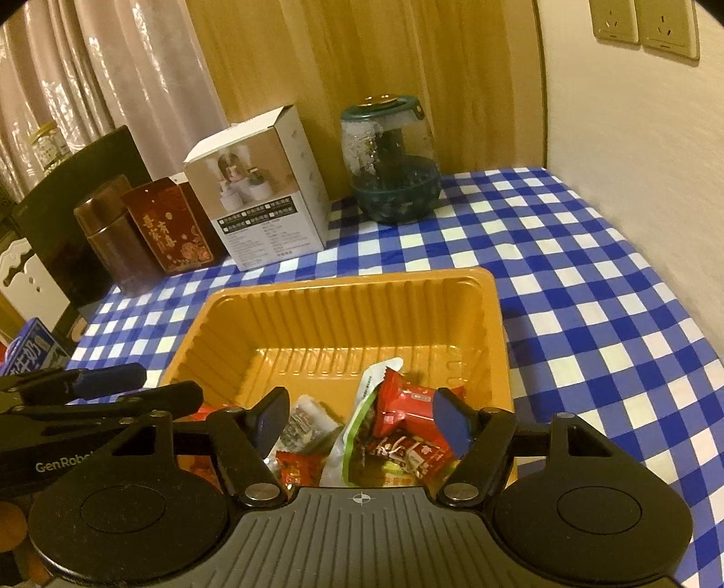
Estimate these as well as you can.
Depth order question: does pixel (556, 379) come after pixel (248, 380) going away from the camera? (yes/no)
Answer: No
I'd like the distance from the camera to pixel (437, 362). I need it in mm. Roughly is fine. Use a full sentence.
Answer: The distance between the lens and pixel (437, 362) is 281mm.
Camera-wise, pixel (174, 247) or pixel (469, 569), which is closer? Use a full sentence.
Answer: Weighing pixel (174, 247) against pixel (469, 569) for camera distance, the nearer is pixel (469, 569).
